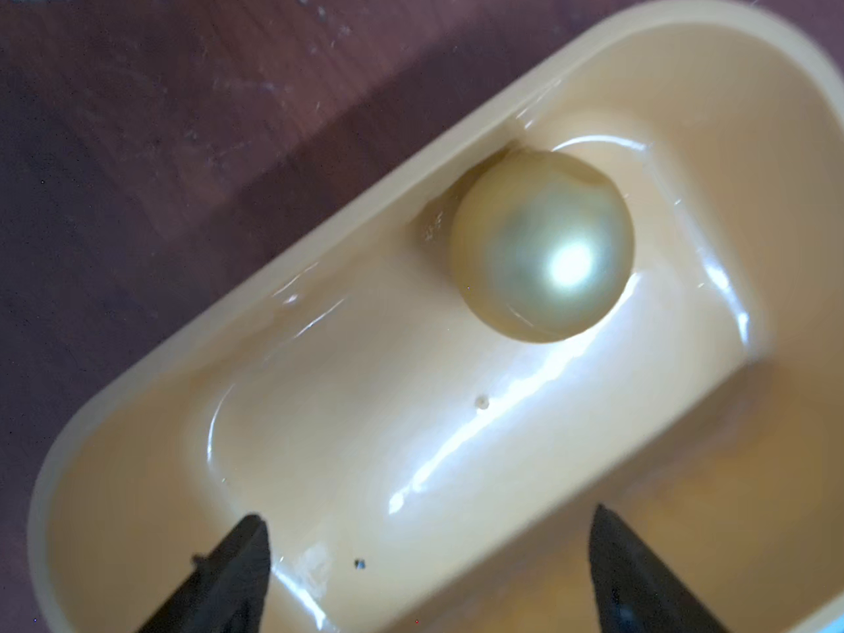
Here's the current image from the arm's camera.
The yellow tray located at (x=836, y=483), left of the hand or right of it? right
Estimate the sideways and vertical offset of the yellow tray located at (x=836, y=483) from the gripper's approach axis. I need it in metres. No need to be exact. 0.13 to the right, then 0.03 down
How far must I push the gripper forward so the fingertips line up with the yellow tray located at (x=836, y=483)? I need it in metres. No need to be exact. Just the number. 0.04
